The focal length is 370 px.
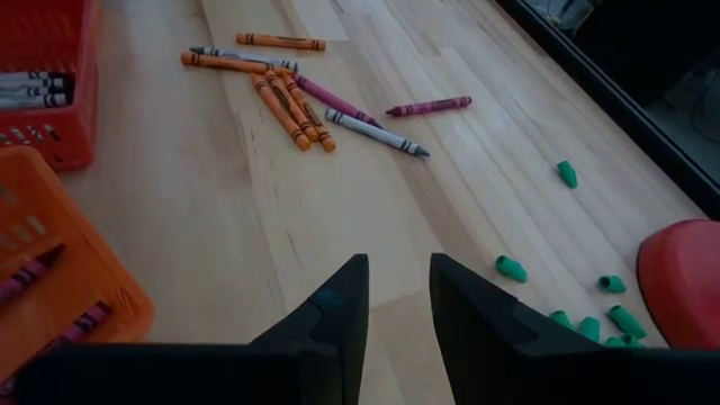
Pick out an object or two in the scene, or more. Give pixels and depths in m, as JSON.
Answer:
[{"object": "loose crayons", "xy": [295, 109], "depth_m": 0.292}]

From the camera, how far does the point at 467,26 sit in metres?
0.450

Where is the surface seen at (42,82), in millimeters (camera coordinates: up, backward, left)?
(84, -251, 222)

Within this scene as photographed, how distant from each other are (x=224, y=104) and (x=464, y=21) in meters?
0.324

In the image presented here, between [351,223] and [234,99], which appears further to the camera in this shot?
[234,99]

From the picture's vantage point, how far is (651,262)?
0.269 metres

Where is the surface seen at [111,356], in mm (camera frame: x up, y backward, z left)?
(-15, -36, 25)

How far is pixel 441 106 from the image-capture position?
340mm

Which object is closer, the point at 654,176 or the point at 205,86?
the point at 205,86

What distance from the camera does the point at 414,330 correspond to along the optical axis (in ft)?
0.703

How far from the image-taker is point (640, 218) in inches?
12.34

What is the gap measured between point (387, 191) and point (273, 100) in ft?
0.388

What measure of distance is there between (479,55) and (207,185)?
33.2cm

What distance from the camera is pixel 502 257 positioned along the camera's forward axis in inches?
9.79

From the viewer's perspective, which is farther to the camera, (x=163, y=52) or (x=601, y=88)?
(x=601, y=88)

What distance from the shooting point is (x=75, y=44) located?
0.841ft

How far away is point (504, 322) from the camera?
6.5 centimetres

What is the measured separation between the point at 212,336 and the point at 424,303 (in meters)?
0.122
